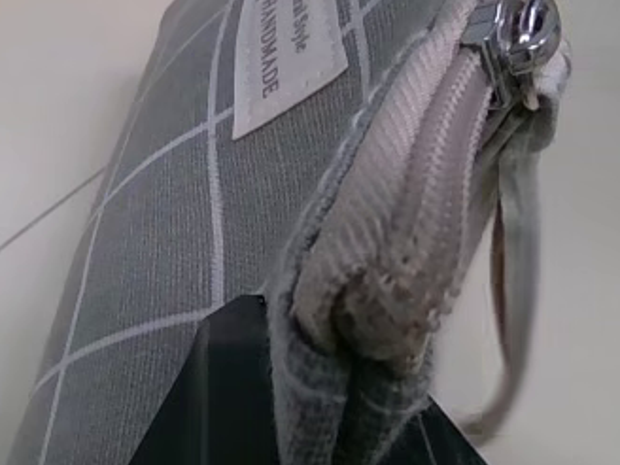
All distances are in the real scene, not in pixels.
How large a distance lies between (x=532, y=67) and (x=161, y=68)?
0.392 feet

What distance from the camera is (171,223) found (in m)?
0.134

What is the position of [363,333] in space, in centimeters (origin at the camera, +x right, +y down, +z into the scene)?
(0.4, 0.8, 6.1)

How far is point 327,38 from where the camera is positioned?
0.135m

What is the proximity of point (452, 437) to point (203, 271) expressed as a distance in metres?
0.061

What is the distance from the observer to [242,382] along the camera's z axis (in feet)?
0.219

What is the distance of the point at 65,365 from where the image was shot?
133mm

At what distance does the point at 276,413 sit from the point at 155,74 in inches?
5.49

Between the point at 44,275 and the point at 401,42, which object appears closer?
the point at 401,42

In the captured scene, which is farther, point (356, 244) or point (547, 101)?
point (547, 101)

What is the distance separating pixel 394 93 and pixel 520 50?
18 millimetres

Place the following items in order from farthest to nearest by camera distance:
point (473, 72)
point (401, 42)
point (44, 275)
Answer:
point (44, 275), point (401, 42), point (473, 72)

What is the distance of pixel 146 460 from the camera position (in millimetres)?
61

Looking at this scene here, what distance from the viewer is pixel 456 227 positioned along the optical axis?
65 mm

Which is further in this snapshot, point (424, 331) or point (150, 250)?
point (150, 250)

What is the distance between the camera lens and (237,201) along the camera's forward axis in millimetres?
126

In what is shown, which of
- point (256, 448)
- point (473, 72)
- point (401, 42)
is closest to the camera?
point (256, 448)

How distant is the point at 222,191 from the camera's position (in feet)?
0.427

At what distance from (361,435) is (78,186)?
18.6cm

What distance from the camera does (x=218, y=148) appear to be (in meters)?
0.138

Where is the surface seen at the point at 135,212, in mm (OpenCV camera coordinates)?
(-34, -4, 144)

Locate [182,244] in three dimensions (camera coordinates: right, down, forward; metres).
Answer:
(-0.022, 0.002, 0.128)

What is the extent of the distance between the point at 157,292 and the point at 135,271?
0.010 m
